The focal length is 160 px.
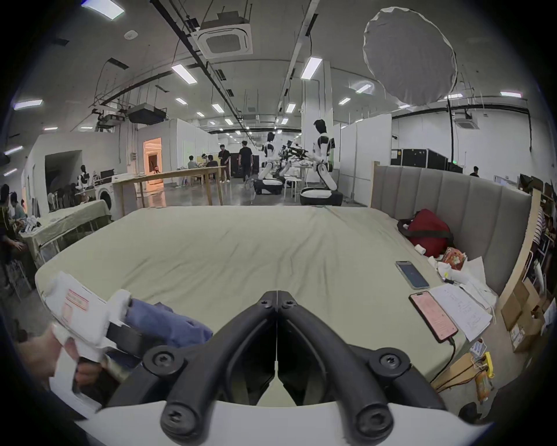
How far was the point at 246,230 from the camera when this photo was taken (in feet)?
2.370

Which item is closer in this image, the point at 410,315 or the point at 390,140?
the point at 410,315

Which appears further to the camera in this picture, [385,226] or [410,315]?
[385,226]

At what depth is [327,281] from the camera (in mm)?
404

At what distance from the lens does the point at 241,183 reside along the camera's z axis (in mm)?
5955

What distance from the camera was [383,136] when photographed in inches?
84.43

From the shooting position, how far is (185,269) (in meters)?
0.424

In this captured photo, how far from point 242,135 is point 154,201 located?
5.021 metres

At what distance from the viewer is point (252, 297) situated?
350 millimetres

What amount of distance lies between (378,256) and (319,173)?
2.272 m

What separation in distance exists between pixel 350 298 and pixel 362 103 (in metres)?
9.328

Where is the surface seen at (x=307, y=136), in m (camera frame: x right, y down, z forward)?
(1.017, -3.099, 5.357)

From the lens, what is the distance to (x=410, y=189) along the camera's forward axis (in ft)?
2.336

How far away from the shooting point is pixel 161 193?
501.3 centimetres

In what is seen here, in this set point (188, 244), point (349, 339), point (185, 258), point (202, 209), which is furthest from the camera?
point (202, 209)

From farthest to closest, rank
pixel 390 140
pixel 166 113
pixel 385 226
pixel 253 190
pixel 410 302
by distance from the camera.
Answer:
pixel 166 113, pixel 253 190, pixel 390 140, pixel 385 226, pixel 410 302

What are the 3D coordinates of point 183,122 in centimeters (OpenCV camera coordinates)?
(-418.3, -441.1, 560.3)

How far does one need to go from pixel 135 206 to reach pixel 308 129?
564.8 cm

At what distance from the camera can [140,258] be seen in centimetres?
44.8

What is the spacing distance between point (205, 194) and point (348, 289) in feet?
15.689

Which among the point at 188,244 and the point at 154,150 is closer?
the point at 188,244

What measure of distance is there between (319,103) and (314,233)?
6172 mm

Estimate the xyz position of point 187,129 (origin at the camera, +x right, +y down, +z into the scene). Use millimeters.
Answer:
(-4148, -4279, 5995)
